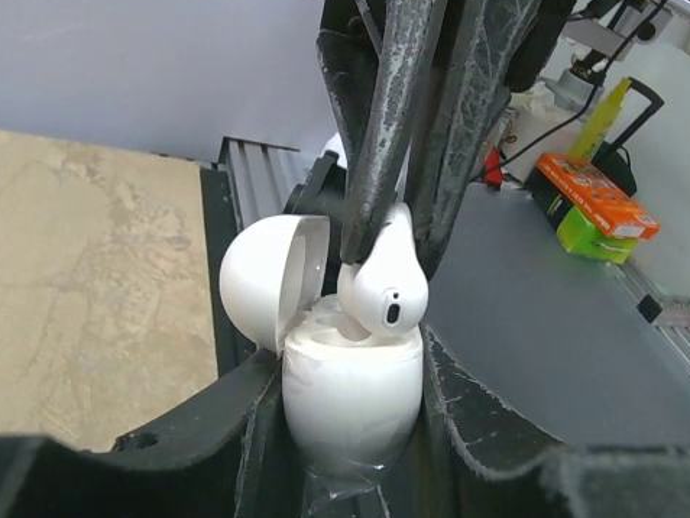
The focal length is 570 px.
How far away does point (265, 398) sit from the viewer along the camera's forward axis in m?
0.092

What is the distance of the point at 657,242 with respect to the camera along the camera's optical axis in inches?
94.14

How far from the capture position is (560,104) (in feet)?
2.897

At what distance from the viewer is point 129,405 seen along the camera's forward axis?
403 mm

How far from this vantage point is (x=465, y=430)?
0.249ft

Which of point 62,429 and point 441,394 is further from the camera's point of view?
point 62,429

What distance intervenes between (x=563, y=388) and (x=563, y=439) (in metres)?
0.068

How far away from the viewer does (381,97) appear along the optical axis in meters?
0.093

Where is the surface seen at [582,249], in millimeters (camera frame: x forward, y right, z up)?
(778, 338, 13)

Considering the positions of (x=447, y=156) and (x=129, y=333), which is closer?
(x=447, y=156)

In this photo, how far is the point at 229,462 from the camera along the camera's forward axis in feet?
0.213

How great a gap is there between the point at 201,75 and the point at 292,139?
0.458 ft

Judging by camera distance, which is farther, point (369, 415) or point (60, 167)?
point (60, 167)

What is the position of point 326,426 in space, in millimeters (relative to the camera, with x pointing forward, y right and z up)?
(88, -3, -26)

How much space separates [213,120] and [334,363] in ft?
2.147

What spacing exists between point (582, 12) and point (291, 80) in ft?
1.293

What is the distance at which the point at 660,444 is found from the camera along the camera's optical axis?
1.758 feet

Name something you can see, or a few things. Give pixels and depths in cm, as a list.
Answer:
- white charging case [353,394]: 8.7 cm
- white earbud [388,285]: 9.1 cm
